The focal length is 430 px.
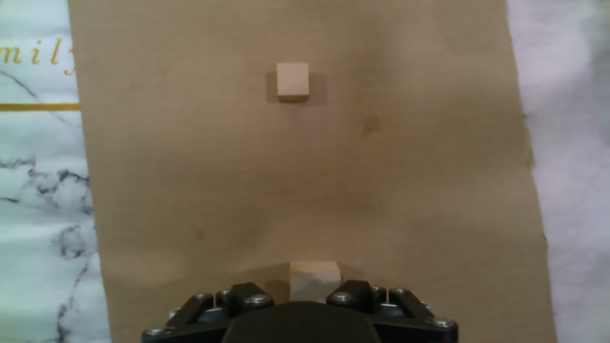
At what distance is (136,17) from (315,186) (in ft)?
0.522

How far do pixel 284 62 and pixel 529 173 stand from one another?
181mm

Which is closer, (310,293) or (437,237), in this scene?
(310,293)

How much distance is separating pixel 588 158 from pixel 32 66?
0.377 metres

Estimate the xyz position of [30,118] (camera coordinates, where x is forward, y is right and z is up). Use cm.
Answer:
(27.9, -17.9, 3.2)

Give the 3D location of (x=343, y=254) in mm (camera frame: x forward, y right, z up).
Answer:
(283, 24, -57)

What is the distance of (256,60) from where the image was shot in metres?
0.283

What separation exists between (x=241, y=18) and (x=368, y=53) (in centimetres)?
8.7

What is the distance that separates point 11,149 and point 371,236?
23.9 cm

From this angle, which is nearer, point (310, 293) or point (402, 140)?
point (310, 293)

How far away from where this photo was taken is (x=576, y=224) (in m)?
0.296

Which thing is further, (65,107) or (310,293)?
(65,107)

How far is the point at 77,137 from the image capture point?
0.280 m

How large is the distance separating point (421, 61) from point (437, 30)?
24 mm

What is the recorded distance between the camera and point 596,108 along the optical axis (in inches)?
11.76

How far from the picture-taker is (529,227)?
0.292 meters

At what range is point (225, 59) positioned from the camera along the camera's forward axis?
282 millimetres

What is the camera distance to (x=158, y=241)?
0.911 feet

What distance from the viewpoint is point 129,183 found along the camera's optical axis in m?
0.278

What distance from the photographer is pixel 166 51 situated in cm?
28.1

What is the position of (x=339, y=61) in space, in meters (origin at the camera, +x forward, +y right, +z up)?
(0.286, 0.021, 0.071)
